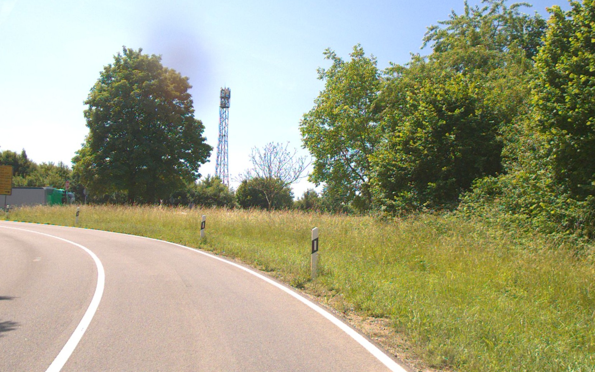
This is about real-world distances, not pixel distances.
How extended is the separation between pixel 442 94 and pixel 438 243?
362 inches

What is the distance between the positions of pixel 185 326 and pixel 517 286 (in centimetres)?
545

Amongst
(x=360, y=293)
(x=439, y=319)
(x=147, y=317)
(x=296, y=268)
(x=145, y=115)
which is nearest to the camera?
(x=439, y=319)

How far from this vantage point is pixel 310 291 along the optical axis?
35.0ft

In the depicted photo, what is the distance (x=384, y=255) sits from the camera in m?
15.2

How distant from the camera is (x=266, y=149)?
35.1 m

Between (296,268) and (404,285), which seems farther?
(296,268)

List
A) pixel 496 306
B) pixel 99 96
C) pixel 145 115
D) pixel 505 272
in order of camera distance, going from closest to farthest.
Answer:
pixel 496 306, pixel 505 272, pixel 99 96, pixel 145 115

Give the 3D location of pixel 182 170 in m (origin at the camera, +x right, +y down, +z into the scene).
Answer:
(-10.84, -1.36, 58.00)

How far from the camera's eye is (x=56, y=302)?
9013 millimetres

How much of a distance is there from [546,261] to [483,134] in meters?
11.3

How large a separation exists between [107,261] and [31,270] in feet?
6.66

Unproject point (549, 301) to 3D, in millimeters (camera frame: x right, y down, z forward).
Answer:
(3536, 1537, 8688)

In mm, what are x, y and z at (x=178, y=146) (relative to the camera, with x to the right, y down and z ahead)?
(-11051, -3532, 57422)

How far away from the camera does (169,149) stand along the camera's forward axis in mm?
56133

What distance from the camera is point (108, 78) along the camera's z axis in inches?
2173

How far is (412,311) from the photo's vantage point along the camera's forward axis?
7.90 metres

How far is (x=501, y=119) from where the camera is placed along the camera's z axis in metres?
21.2

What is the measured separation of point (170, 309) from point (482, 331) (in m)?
4.10

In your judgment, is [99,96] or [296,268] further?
[99,96]

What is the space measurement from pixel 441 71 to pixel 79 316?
72.0 feet

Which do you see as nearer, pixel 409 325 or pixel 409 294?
pixel 409 325

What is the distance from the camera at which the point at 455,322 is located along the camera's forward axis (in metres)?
7.18
